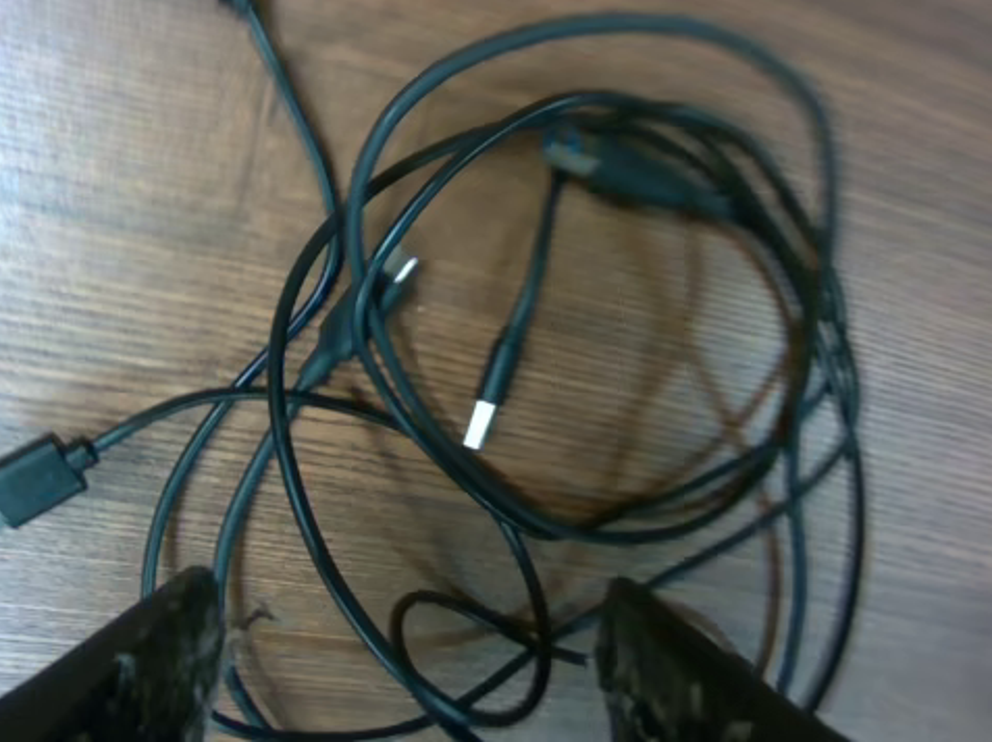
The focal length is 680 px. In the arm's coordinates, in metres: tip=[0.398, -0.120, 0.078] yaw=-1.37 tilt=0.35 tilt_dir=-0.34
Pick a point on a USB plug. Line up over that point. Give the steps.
USB plug: at (32, 479)
Where the gripper would land: (354, 446)
Gap right in the picture ≈ -0.078 m
Gap up in the picture ≈ -0.003 m
Picture right, in the arm's axes = (cos(yaw), sin(yaw)) = (cos(-1.37), sin(-1.37)) = (0.199, -0.980)
Picture up, in the arm's axes = (-sin(yaw), cos(yaw)) = (0.980, 0.199)
Move = gap right × picture right + gap up × picture up = -0.078 × (0.199, -0.980) + (-0.003) × (0.980, 0.199) = (-0.018, 0.076) m
Goal = tip + move = (0.398, -0.120) + (-0.018, 0.076) = (0.380, -0.044) m
Distance to move = √((-0.018)² + 0.076²) = 0.078 m
Already lined up (within 0.02 m)? 0.078 ≥ 0.02, so no
